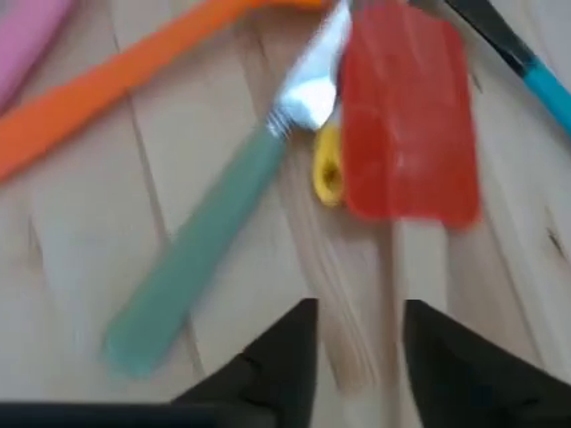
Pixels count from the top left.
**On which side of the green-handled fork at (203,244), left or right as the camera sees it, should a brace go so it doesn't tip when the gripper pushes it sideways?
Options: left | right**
left

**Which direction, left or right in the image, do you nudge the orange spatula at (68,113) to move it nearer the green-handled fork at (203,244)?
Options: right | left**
right

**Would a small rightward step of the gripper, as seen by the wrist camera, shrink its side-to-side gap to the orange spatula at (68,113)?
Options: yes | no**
no

